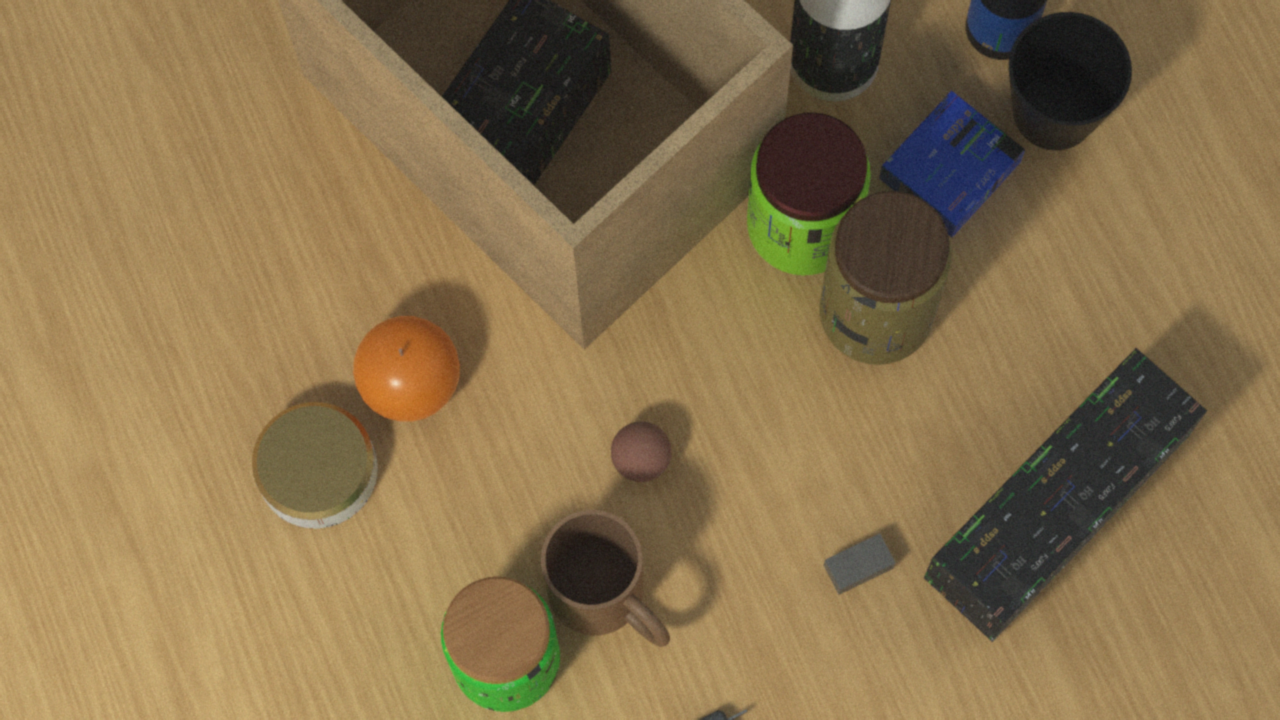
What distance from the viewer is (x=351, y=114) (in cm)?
192.6

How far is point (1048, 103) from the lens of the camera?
6.375 ft

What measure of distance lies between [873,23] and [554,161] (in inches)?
10.34

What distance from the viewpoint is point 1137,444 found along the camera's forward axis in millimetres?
1801

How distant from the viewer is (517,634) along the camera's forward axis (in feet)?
5.65

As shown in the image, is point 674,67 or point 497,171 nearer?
point 497,171

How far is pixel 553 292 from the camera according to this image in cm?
183.3

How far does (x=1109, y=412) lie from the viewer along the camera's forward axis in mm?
1808

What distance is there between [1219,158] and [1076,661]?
15.43 inches

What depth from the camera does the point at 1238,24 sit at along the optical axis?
1964 millimetres

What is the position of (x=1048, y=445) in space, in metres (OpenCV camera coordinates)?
(0.279, 0.058, 1.801)

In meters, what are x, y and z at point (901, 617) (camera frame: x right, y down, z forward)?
(0.182, 0.179, 1.836)

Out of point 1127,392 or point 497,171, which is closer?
point 497,171

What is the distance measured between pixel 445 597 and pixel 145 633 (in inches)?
8.28

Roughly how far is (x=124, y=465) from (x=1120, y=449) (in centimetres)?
69.9

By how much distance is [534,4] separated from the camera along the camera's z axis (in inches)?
74.67

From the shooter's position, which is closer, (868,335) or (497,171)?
(497,171)
